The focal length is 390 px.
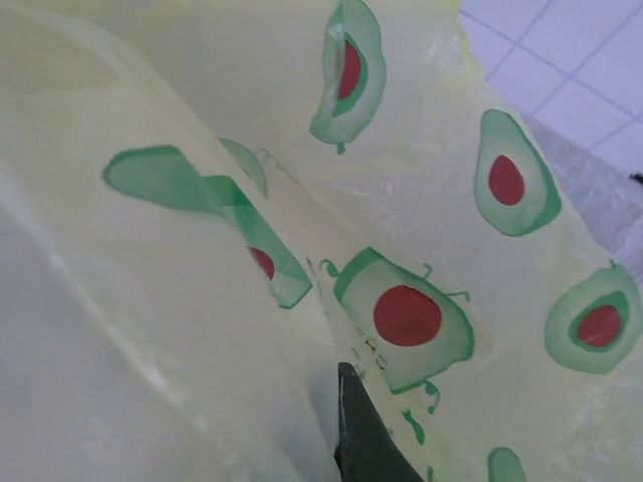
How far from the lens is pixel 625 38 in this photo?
0.328 meters

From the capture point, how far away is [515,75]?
0.392 m

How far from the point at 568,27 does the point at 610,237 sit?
188 millimetres

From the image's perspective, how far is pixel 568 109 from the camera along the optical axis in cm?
39.1

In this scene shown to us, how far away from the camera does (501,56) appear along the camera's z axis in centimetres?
38.4

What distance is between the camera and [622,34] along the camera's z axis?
32.6 cm

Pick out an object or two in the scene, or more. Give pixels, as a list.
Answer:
- bag (402, 201)

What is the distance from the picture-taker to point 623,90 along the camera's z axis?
35.6cm

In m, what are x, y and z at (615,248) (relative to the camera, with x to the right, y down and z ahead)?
(0.250, 0.006, 0.335)

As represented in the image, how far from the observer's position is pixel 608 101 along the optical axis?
0.368 metres

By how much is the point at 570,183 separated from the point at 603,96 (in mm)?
92

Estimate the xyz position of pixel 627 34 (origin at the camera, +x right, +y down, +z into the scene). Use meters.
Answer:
(0.252, -0.173, 0.325)

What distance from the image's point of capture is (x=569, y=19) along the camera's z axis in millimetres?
336
